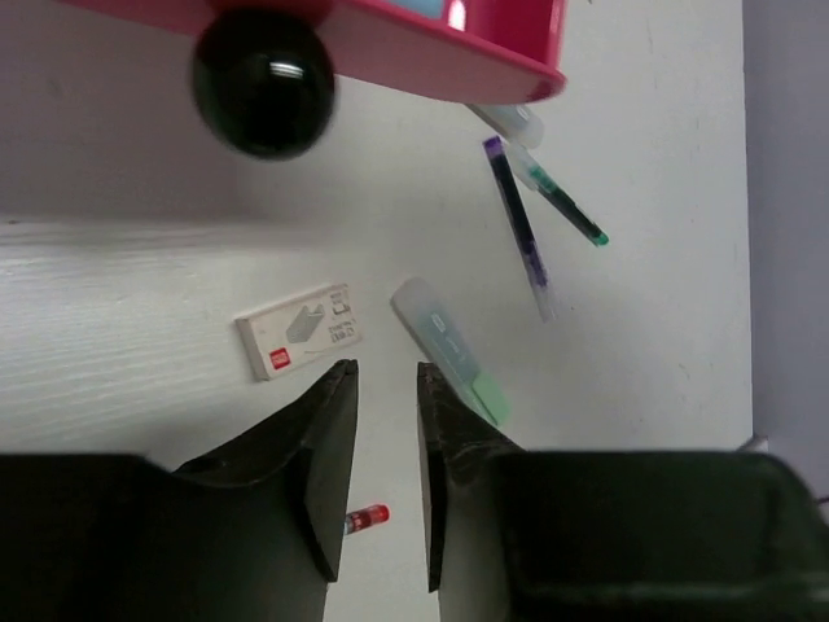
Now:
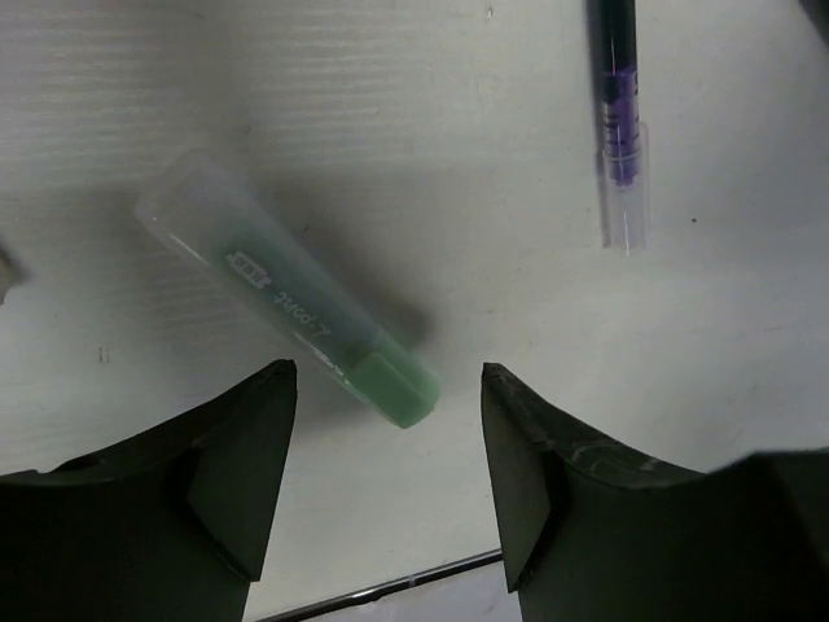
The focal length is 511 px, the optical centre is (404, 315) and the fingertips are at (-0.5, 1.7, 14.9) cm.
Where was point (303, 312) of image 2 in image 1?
[456, 347]
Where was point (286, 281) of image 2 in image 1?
[451, 331]
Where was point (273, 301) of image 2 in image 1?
[445, 339]
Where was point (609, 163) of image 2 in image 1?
[535, 278]
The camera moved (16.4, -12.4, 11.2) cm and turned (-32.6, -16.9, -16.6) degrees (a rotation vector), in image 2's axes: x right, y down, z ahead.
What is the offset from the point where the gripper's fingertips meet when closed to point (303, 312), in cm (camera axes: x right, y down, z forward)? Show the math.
Same point in image 1: (456, 347)
Lens distortion: small
Corrected for the turn = (456, 347) rotated by (32.6, 16.9, 16.6) degrees = (674, 68)
Parallax in x = 674 - 303 = 371 px
Pixels from centre = 674 - 404 = 270 px
Depth = (focal length × move right - pixels from centre × move ahead) / parallax = (511 × 16.4 - 270 × 11.2) / 371 = (8380.4 - 3024) / 371 = 5356.4 / 371 = 14.4 cm
Right of the camera = (x - centre x) × depth / focal length = (303 - 404) × 14.4 / 511 = -2.8 cm
Down from the camera = (y - centre y) × depth / focal length = (312 - 315) × 14.4 / 511 = -0.1 cm
Offset = (right, down, depth) - fingertips = (-2.8, -0.1, 14.4) - (-0.5, 1.7, 14.9) = (-2.3, -1.8, -0.5) cm
Is that point where the fingertips would close? maybe
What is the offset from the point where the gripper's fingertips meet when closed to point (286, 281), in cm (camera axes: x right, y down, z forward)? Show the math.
Same point in image 1: (451, 331)
Lens distortion: small
Corrected for the turn = (451, 331) rotated by (32.6, 16.9, 16.6) degrees = (677, 44)
Parallax in x = 677 - 286 = 391 px
Pixels from centre = 677 - 404 = 273 px
Depth = (focal length × move right - pixels from centre × move ahead) / parallax = (511 × 16.4 - 273 × 11.2) / 391 = (8380.4 - 3057.6) / 391 = 5322.8 / 391 = 13.6 cm
Right of the camera = (x - centre x) × depth / focal length = (286 - 404) × 13.6 / 511 = -3.1 cm
Down from the camera = (y - centre y) × depth / focal length = (281 - 315) × 13.6 / 511 = -0.9 cm
Offset = (right, down, depth) - fingertips = (-3.1, -0.9, 13.6) - (-0.5, 1.7, 14.9) = (-2.6, -2.6, -1.3) cm
Is that point where the fingertips would close? no
